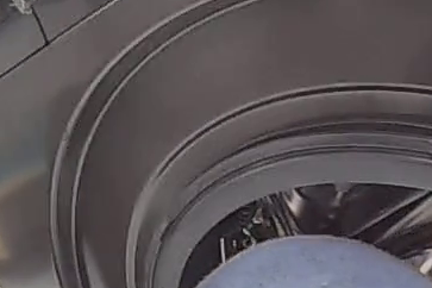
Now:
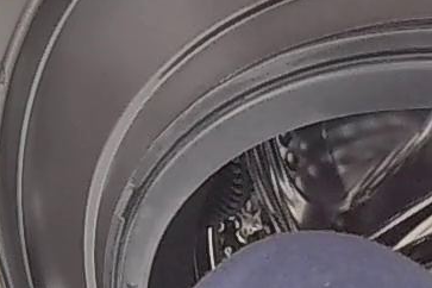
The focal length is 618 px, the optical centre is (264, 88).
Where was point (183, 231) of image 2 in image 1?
[203, 249]
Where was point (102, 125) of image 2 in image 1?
[144, 173]
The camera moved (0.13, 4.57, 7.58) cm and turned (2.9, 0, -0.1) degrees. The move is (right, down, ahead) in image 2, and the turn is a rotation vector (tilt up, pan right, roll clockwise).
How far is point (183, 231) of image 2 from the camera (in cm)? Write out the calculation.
In image 1: (203, 249)
Lens distortion: small
Without the rotation = (203, 249) rotated by (-2.9, 0, 0.1) degrees = (202, 283)
Shift in y = 283 - 231 = 52 px
Pixels from centre = 283 - 88 = 195 px
Depth = (focal length * move down - pixels from centre * move ahead) / shift = (618 * 4.57 - 195 * 7.58) / 52 = (2824.26 - 1478.1) / 52 = 1346.16 / 52 = 25.9 cm
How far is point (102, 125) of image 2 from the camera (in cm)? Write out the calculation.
In image 1: (144, 173)
Lens distortion: small
Without the rotation = (144, 173) rotated by (-2.9, 0, 0.1) degrees = (143, 205)
Shift in y = 205 - 125 = 80 px
Pixels from centre = 205 - 88 = 117 px
Depth = (focal length * move down - pixels from centre * move ahead) / shift = (618 * 4.57 - 117 * 7.58) / 80 = (2824.26 - 886.86) / 80 = 1937.4 / 80 = 24.2 cm
